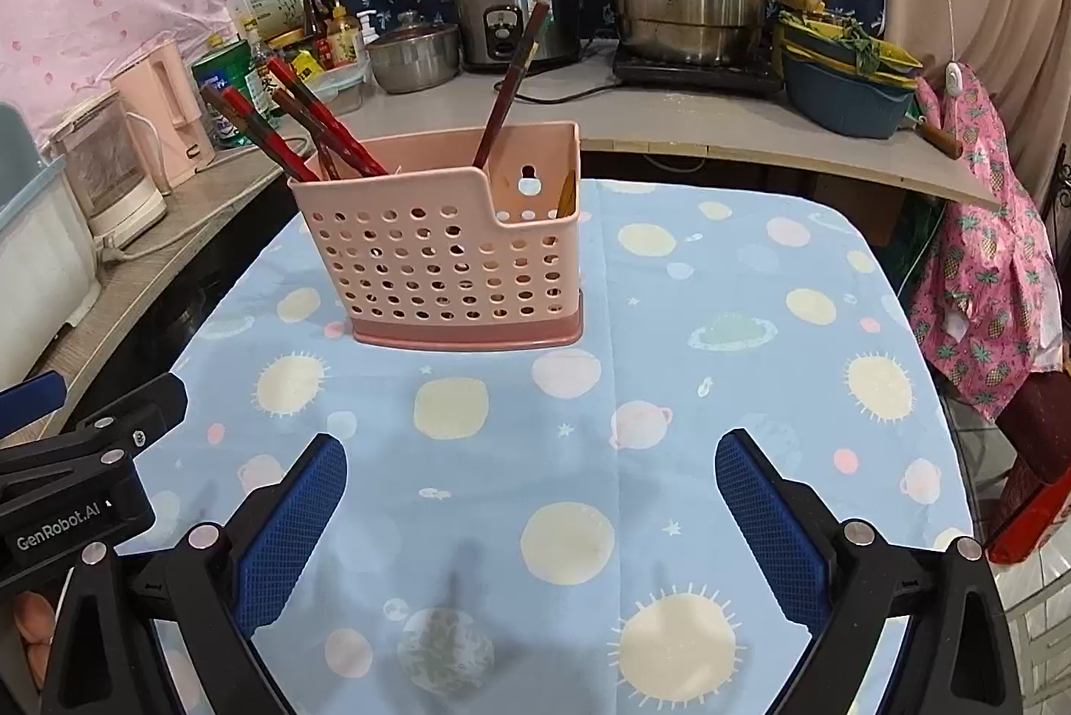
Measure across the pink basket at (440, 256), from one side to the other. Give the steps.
True size ~ 15.9 cm
Edge pixels: (432, 132), (447, 349)
Apparent size = sqrt((447 - 432)**2 + (349 - 132)**2) = 218 px
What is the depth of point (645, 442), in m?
0.268
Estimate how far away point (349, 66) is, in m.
0.805
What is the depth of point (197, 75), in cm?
60.3
